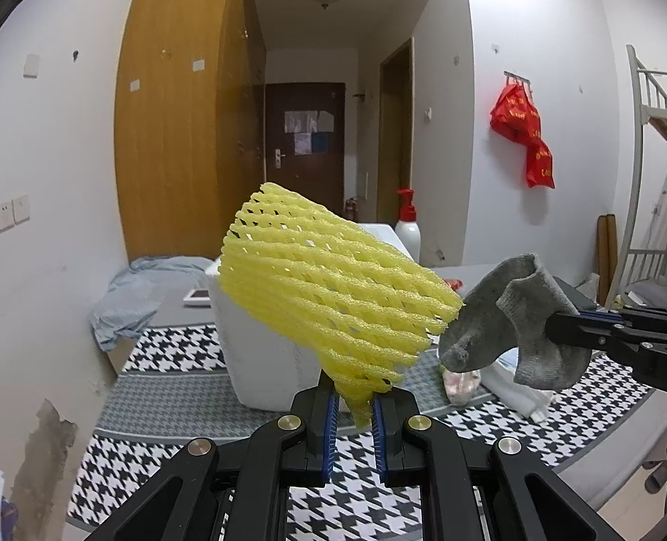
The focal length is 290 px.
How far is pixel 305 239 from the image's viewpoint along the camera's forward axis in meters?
0.113

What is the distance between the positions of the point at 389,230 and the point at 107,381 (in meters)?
1.395

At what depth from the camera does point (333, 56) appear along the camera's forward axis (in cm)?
319.0

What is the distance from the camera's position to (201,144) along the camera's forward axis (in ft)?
4.016

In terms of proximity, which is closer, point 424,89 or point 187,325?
point 187,325

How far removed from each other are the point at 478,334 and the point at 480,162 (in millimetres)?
1467

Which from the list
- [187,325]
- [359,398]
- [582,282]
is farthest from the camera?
[582,282]

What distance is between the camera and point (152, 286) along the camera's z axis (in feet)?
3.777

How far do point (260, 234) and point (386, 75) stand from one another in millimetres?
3028

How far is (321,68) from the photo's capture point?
3.246 meters

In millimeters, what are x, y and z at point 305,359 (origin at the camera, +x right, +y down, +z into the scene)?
(-26, 80, 256)

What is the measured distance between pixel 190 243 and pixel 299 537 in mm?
1468

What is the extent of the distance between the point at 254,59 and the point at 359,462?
304.6 cm

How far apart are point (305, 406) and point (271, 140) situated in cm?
394.6

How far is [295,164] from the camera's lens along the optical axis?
3700 millimetres

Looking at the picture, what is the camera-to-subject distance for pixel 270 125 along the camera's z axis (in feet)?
11.327

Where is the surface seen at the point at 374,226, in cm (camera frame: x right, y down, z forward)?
(5.2, -5.7, 37.3)

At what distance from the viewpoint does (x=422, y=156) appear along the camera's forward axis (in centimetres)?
188.2

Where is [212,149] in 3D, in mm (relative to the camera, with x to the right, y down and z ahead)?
(-584, -584, 1241)

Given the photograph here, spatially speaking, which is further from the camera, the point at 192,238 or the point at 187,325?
the point at 192,238

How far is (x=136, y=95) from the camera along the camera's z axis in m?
1.045

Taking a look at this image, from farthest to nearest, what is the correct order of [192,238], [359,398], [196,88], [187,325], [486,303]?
[192,238] → [196,88] → [187,325] → [486,303] → [359,398]

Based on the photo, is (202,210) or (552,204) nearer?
(202,210)
